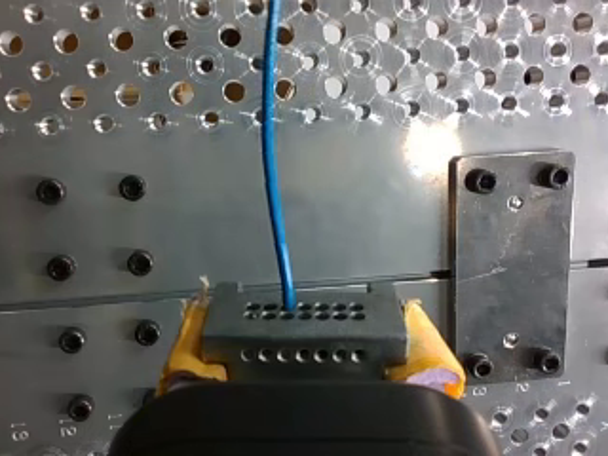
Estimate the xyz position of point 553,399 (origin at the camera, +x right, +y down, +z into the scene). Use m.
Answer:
(0.114, 0.079, 0.263)

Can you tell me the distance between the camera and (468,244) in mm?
240

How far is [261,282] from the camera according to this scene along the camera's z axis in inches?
9.34

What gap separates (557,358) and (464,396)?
4.3 centimetres

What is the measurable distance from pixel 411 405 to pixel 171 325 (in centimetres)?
17.2

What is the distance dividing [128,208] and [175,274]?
0.033 meters

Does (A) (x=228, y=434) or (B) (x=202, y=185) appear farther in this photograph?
(B) (x=202, y=185)

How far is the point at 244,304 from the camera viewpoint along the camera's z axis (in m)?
0.121

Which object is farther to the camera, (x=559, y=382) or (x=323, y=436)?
(x=559, y=382)

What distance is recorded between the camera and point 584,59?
236 millimetres

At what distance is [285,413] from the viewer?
7.8cm

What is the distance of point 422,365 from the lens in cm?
11.2

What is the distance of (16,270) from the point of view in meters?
0.225

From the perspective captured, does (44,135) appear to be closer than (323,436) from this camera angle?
No

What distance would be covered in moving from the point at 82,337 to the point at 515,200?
0.187 metres

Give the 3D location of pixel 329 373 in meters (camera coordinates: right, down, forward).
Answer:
(0.005, 0.029, 0.112)

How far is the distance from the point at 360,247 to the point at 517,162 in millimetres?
73

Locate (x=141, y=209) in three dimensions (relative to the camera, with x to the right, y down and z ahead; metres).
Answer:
(-0.064, -0.007, 0.226)

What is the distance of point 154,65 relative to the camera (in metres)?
0.218

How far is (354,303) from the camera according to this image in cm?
12.3

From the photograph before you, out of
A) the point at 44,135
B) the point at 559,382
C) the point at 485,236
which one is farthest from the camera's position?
the point at 559,382

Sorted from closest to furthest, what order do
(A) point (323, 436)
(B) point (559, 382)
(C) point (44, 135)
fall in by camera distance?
(A) point (323, 436)
(C) point (44, 135)
(B) point (559, 382)

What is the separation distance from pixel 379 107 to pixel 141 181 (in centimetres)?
9.8
